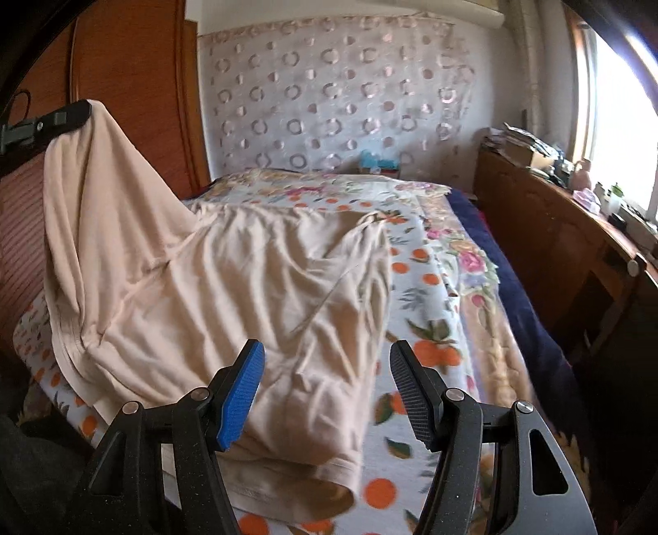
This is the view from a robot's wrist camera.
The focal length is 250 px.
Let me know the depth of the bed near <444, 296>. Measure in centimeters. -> 23 cm.
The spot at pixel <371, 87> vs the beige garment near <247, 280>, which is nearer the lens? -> The beige garment near <247, 280>.
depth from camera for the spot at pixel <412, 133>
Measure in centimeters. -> 161 cm.
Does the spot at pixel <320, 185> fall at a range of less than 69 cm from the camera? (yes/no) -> No.
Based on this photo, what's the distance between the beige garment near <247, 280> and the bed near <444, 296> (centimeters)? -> 19 cm.
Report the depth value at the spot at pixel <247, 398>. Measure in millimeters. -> 92 mm.
